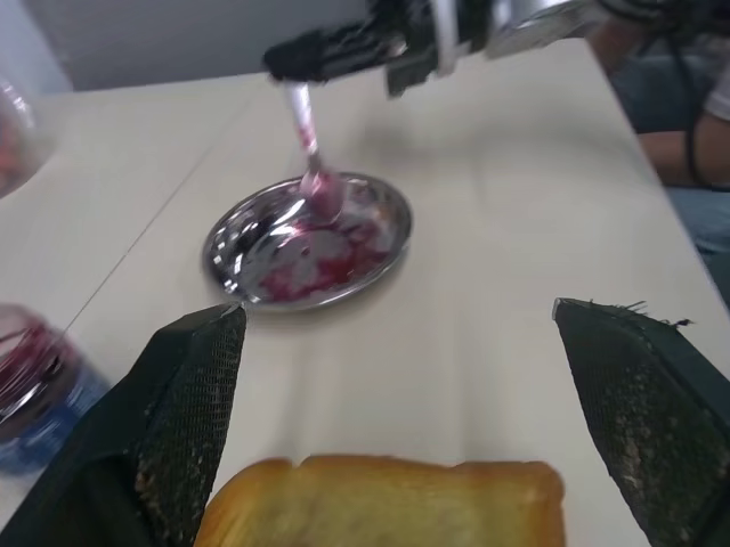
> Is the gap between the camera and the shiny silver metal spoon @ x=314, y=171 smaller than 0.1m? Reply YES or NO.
NO.
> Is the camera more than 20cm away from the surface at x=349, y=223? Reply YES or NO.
YES.
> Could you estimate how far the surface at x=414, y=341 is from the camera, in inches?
About 9.7in.
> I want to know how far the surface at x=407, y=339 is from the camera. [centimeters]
About 24.9cm.
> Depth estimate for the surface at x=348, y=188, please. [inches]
About 12.7in.
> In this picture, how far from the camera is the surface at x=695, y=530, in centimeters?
About 6.2cm.
